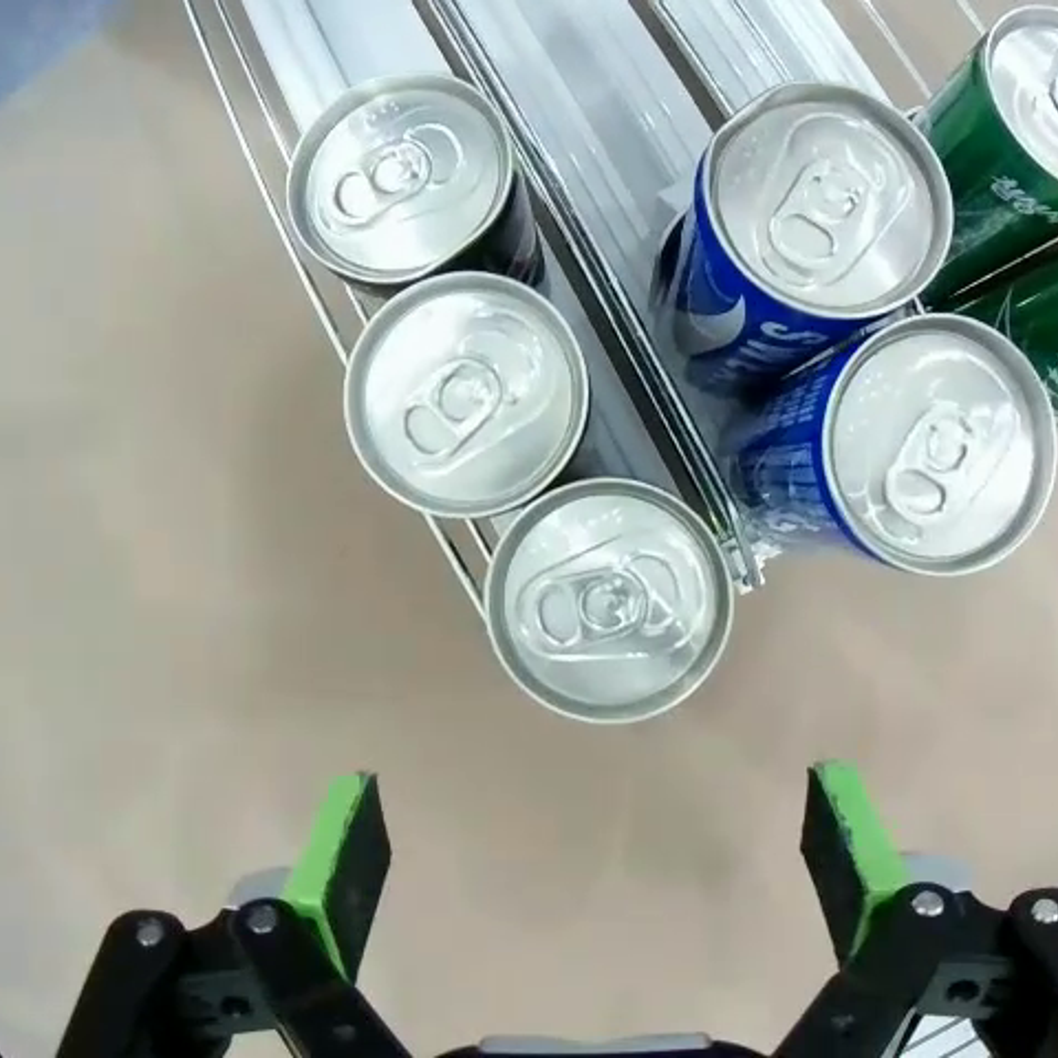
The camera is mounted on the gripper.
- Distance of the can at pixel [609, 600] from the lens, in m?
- About 0.165 metres
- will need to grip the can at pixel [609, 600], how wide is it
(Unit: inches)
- About 2.1 inches
